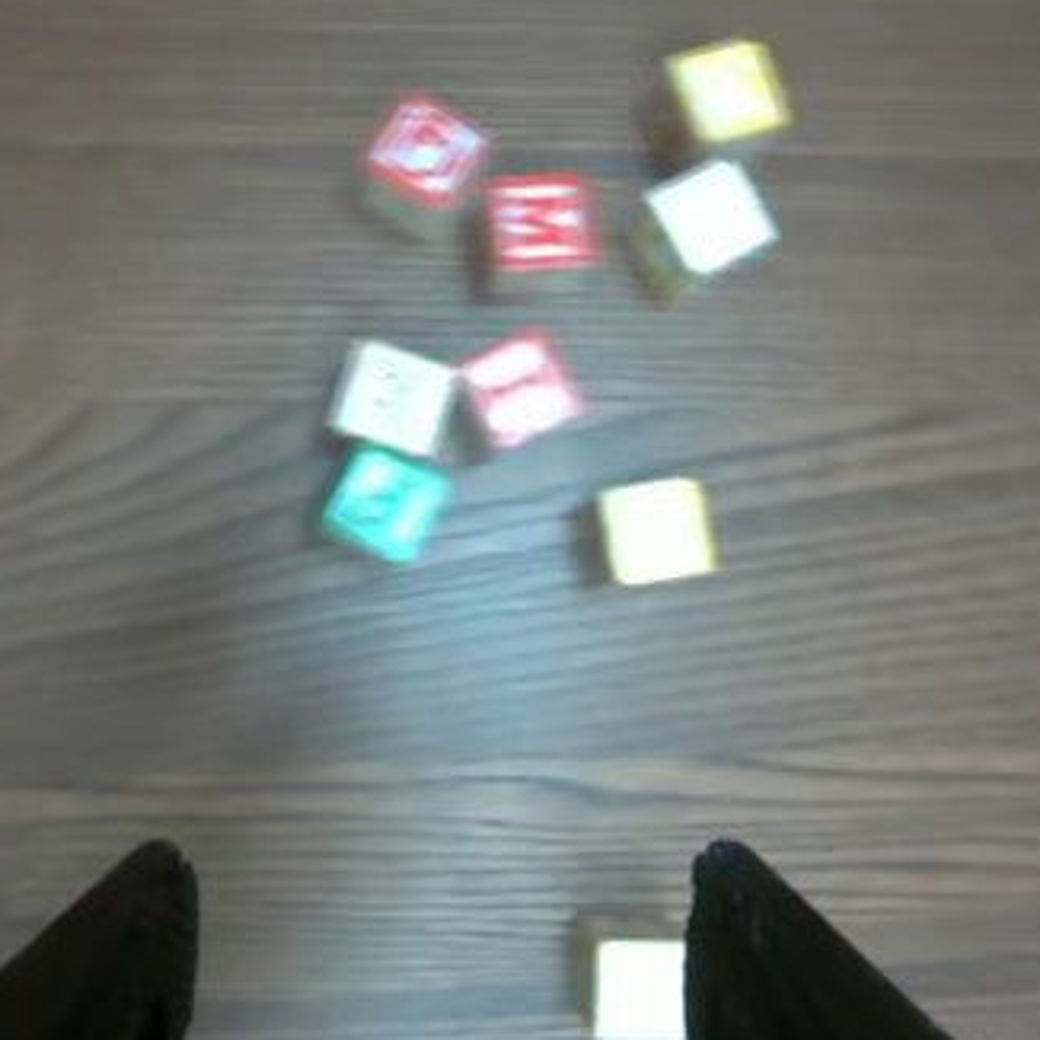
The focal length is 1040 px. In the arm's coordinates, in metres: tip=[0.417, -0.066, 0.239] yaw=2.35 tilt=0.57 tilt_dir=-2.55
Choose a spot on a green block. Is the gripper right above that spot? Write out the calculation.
Green block: pixel (393, 496)
Going straight down, the gripper lands at: (332, 713)
Gap right in the picture ≈ 0.016 m
Gap up in the picture ≈ 0.067 m
Picture right, in the arm's axes = (cos(yaw), sin(yaw)) = (cos(2.35), sin(2.35)) = (-0.703, 0.711)
Picture up, in the arm's axes = (-sin(yaw), cos(yaw)) = (-0.711, -0.703)
Move = gap right × picture right + gap up × picture up = 0.016 × (-0.703, 0.711) + 0.067 × (-0.711, -0.703) = (-0.059, -0.036) m
Target = tip + move = (0.417, -0.066) + (-0.059, -0.036) = (0.358, -0.102) m
Distance to move = √((-0.059)² + (-0.036)²) = 0.069 m
Lined up (within 0.02 m)? 0.069 ≥ 0.02, so no
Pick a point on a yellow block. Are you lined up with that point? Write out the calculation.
Yellow block: pixel (725, 78)
Going straight down, the gripper lands at: (332, 713)
Gap right in the picture ≈ 0.123 m
Gap up in the picture ≈ 0.209 m
Picture right, in the arm's axes = (cos(yaw), sin(yaw)) = (cos(2.35), sin(2.35)) = (-0.703, 0.711)
Picture up, in the arm's axes = (-sin(yaw), cos(yaw)) = (-0.711, -0.703)
Move = gap right × picture right + gap up × picture up = 0.123 × (-0.703, 0.711) + 0.209 × (-0.711, -0.703) = (-0.235, -0.059) m
Target = tip + move = (0.417, -0.066) + (-0.235, -0.059) = (0.182, -0.125) m
Distance to move = √((-0.235)² + (-0.059)²) = 0.242 m
Lined up (within 0.02 m)? 0.242 ≥ 0.02, so no
